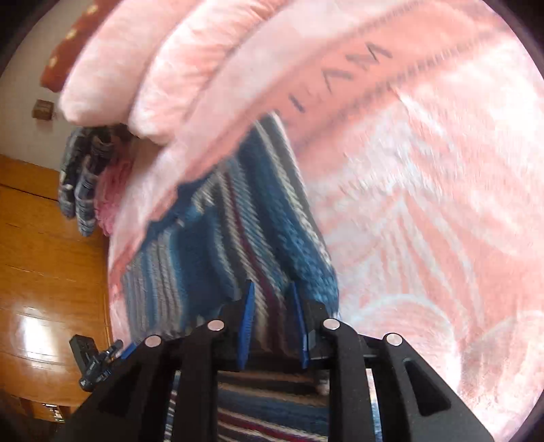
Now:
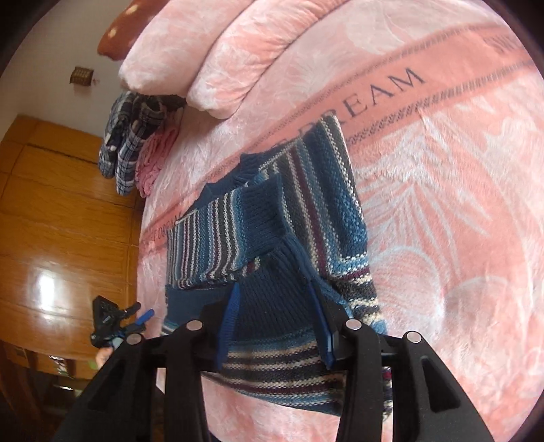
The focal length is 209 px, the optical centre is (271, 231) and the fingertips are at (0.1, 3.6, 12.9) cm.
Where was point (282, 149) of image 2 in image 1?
[215, 170]
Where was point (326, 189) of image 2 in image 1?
[265, 222]
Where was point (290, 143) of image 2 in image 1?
[223, 161]
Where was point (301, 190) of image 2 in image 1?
[236, 226]
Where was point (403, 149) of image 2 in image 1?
[380, 144]
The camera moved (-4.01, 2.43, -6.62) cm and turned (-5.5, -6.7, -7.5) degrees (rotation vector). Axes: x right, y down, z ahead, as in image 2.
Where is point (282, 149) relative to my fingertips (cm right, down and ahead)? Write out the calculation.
In image 1: (215, 170)
Lens distortion: too large to triangulate
Depth by eye ≈ 28.3 cm
Right of the camera ≈ 1.6 cm
Down from the camera ≈ -11.8 cm
Offset = (right, down, depth) − fingertips = (1.6, -11.8, 28.3) − (0.1, 3.6, 12.9) = (1.5, -15.4, 15.4) cm
Would the fingertips close on that exact spot? no
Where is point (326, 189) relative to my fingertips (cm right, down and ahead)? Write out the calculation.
In image 1: (265, 222)
Lens distortion: small
With the camera's turn undone = (265, 222) rotated by (5.5, 6.7, 7.5) degrees = (292, 203)
Shift in x = 292 − 326 = -34 px
Pixels from centre = 292 − 271 = 21 px
Depth = (focal length × move right − pixels from centre × move ahead) / shift = (209 × (-4.01) − 21 × (-6.62)) / (-34) = (-838.09 − (-139.02)) / (-34) = -699.07 / (-34) = 20.6 cm
Right of the camera ≈ 5.6 cm
Down from the camera ≈ -4.2 cm
Offset = (right, down, depth) − fingertips = (5.6, -4.2, 20.6) − (0.1, 3.6, 12.9) = (5.5, -7.8, 7.7) cm
Would the fingertips close on that exact spot? no
